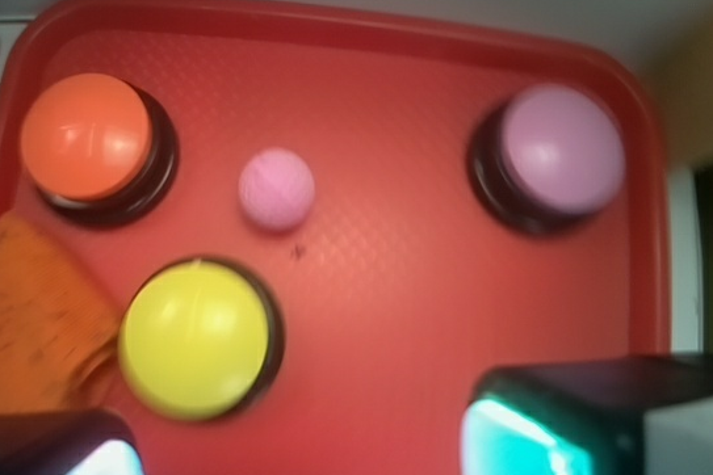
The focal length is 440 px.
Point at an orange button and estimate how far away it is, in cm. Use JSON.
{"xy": [87, 130], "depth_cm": 21.7}
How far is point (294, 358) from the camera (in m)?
0.238
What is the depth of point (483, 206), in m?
0.253
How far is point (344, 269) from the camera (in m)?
0.246
